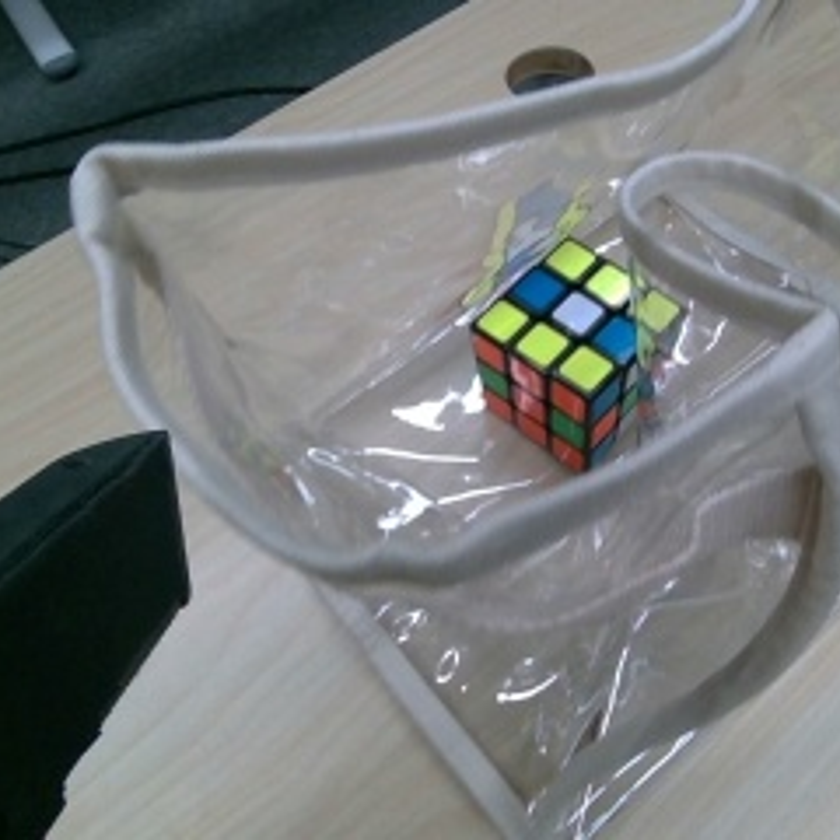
the puzzle cube at (561, 334) - width - 6.7 cm
the bag at (579, 607) distance from lens - 28.4 cm
line length the puzzle cube at (561, 334) to the bag at (579, 607) - 10.2 cm
